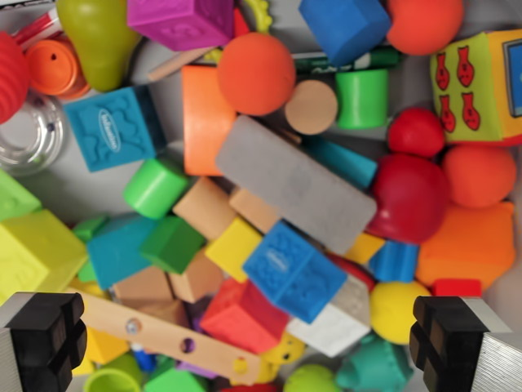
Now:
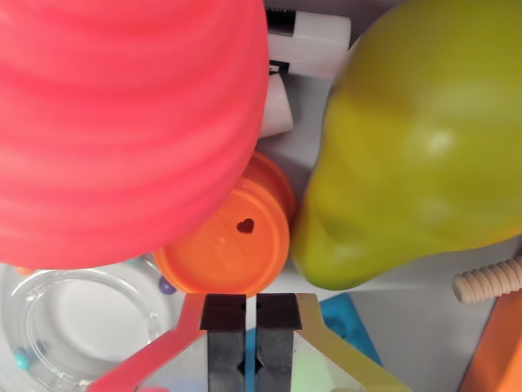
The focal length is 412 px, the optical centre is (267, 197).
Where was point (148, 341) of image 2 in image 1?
[38, 133]
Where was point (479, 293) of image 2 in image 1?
[154, 75]
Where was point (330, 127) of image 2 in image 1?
[58, 12]
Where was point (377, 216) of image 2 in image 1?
[76, 37]
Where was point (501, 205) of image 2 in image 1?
[97, 20]
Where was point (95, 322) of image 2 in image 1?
[15, 129]
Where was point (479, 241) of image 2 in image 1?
[108, 38]
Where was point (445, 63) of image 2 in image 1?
out of view
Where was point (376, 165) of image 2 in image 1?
[64, 17]
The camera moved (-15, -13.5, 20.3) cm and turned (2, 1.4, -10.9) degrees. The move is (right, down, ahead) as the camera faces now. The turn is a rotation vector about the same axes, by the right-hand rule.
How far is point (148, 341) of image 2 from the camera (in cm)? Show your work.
In image 1: (38, 133)
Lens distortion: small
Without the rotation = (38, 133) rotated by (-2, -1.4, 10.9) degrees = (41, 104)
Parallax in y = 104 - 341 = -237 px
Pixels from centre = 104 - 197 = -93 px
Depth = (focal length * move down - pixels from centre * move ahead) / parallax = (412 * (-13.5) - (-93) * 20.3) / (-237) = (-5562 - (-1887.9)) / (-237) = -3674.1 / (-237) = 15.5 cm
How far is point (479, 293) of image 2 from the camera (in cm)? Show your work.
In image 1: (154, 75)
Lens distortion: small
Without the rotation = (154, 75) rotated by (-2, -1.4, 10.9) degrees = (168, 70)
Parallax in x = 168 - 479 = -311 px
Pixels from centre = 168 - 267 = -99 px
Depth = (focal length * move right - pixels from centre * move ahead) / parallax = (412 * (-15) - (-99) * 20.3) / (-311) = (-6180 - (-2009.7)) / (-311) = -4170.3 / (-311) = 13.4 cm
